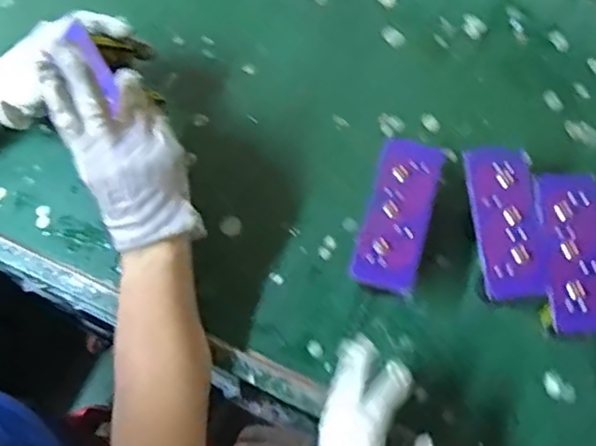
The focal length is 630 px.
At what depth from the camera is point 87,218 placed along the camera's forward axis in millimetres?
647

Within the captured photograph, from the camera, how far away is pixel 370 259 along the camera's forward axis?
1.778 ft

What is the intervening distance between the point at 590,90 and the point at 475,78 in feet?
0.394

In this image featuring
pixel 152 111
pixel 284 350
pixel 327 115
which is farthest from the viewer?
pixel 327 115

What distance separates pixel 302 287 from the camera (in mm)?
592

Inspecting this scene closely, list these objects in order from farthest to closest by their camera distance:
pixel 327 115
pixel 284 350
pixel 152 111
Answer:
pixel 327 115, pixel 284 350, pixel 152 111

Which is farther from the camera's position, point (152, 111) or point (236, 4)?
point (236, 4)

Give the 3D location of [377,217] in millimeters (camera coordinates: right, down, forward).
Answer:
(70, -5, 548)

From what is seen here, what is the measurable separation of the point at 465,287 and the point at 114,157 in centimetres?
32.1

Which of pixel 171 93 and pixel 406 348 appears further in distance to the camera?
pixel 171 93

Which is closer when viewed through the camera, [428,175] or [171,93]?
[428,175]

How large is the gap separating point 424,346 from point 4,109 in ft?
1.483

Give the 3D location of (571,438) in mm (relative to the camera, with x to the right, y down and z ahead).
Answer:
(232, 183, 523)

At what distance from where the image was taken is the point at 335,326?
57.9 cm

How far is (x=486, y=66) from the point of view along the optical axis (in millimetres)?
667

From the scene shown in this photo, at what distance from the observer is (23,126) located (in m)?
0.652

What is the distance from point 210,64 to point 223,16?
2.58 inches

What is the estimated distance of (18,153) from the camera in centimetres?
66.8

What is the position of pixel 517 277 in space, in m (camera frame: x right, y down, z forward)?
(0.186, 0.046, 0.523)

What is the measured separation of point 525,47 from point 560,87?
5.9 cm

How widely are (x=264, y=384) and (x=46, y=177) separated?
312mm

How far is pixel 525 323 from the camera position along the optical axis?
55.5 cm

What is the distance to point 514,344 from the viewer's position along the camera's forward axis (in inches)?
21.62
